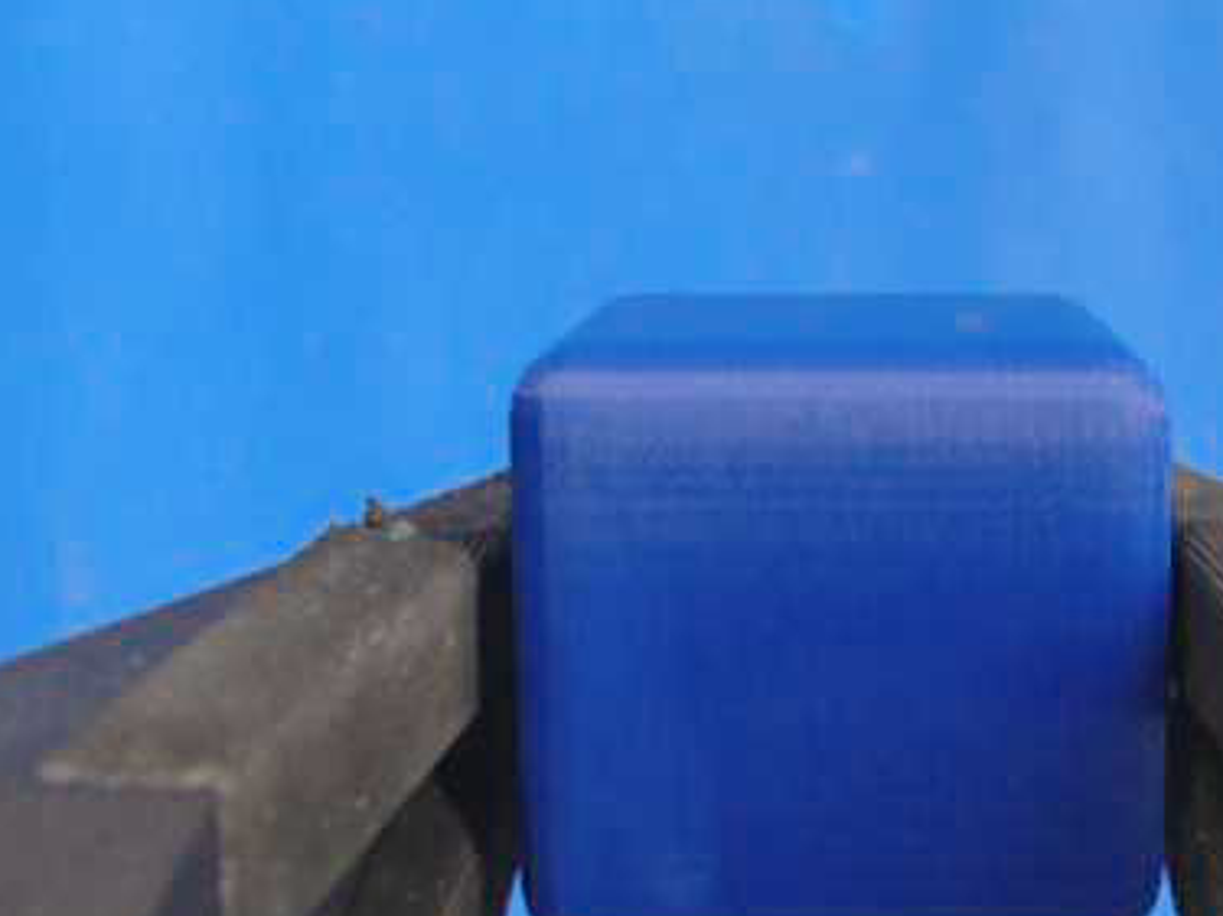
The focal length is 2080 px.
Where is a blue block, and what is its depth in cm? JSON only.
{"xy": [843, 614], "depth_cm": 12.2}
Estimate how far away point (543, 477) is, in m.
0.124
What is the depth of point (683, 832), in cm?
12.6
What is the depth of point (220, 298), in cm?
36.2
